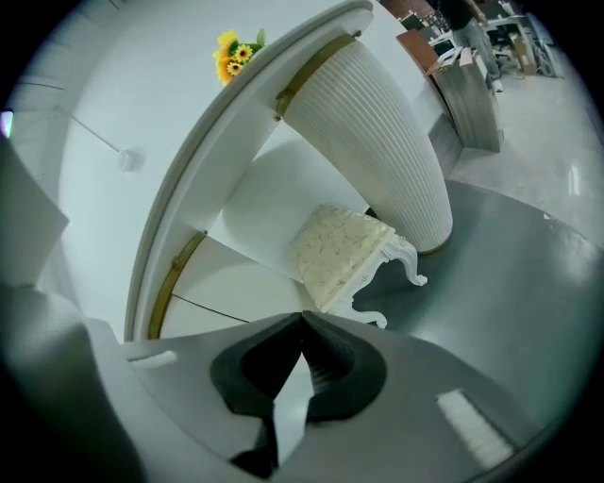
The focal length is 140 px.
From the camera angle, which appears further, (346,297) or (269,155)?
(269,155)

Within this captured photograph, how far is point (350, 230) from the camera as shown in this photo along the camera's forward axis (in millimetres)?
348

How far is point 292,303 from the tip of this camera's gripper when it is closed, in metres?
0.35

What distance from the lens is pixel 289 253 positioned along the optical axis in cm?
79.3

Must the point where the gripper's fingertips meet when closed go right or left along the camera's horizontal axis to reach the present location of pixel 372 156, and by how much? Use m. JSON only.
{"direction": "right", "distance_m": 0.164}

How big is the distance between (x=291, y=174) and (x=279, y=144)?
14.1 centimetres

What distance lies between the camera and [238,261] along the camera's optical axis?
393mm

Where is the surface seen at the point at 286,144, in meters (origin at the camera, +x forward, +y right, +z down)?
(0.564, -0.067, -0.421)

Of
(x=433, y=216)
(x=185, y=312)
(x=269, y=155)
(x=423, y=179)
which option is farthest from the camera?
(x=269, y=155)

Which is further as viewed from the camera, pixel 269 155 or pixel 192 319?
pixel 269 155

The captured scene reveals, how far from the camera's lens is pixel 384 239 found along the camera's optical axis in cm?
28.0

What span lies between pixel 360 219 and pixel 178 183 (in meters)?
0.36

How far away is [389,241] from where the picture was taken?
285 mm

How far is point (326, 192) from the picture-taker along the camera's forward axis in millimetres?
700

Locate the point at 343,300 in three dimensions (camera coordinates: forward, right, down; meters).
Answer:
(0.315, 0.100, 0.144)

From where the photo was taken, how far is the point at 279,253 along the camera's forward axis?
0.78 metres

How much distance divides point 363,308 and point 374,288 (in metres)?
0.10

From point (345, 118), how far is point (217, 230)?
2.283 ft

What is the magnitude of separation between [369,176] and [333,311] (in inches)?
13.72

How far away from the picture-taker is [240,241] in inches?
27.59

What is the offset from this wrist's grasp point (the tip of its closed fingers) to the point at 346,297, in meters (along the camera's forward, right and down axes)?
(0.207, 0.113, 0.084)

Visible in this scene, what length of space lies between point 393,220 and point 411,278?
217 millimetres

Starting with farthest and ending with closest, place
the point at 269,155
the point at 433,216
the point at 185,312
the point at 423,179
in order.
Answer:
the point at 269,155, the point at 433,216, the point at 423,179, the point at 185,312

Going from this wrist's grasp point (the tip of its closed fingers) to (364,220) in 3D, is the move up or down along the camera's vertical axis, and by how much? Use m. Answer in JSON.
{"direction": "up", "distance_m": 0.100}

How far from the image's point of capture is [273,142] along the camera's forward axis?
0.55 metres

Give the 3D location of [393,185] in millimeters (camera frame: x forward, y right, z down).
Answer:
(317, 235, -139)
